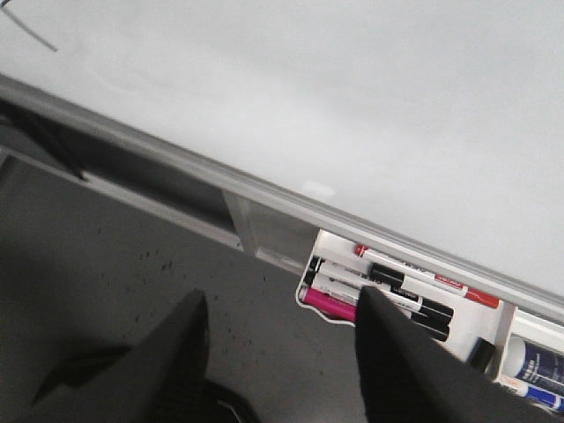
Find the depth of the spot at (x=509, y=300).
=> ~28.9 cm
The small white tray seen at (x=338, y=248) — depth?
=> ~44.8 cm
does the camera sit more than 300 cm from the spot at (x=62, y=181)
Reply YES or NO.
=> NO
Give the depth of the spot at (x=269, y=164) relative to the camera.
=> ~29.3 cm
